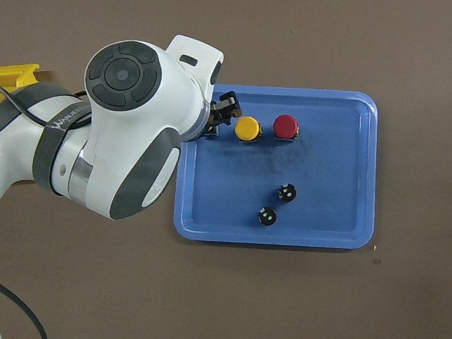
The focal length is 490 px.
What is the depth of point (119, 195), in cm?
47.1
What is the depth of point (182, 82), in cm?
49.2
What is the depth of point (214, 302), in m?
0.823
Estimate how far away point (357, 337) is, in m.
0.817
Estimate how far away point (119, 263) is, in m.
0.837
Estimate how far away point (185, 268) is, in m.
0.837
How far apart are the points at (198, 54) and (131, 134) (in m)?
0.171
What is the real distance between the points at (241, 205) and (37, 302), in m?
0.373
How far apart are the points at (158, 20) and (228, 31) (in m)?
0.129
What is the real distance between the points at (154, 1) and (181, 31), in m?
0.073
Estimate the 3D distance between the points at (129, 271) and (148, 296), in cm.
5.3
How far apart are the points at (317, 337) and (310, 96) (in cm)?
40.4
